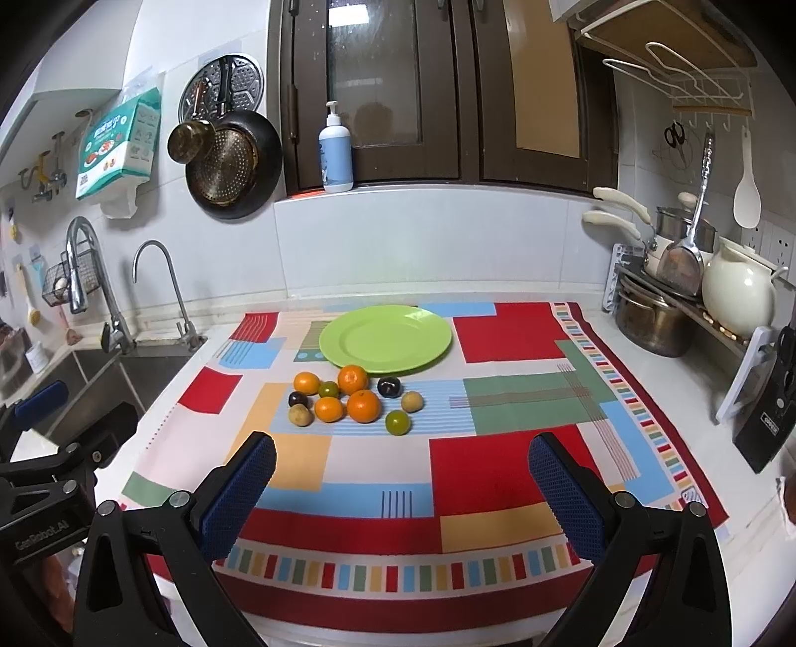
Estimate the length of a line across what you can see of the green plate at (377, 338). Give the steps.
True size ≈ 22.0 cm
Opposite edges: (319, 339), (450, 339)
Size in the image = 450 - 319 = 131 px
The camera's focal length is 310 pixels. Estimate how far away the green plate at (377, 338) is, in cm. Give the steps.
Depth = focal length · true size / size in the image = 310 · 22.0 / 131 = 52.1 cm
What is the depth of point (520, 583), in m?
0.18
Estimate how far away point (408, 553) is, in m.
0.22
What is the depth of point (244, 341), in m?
0.55
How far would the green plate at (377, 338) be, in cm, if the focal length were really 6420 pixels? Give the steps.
Depth = focal length · true size / size in the image = 6420 · 22.0 / 131 = 1078.2 cm
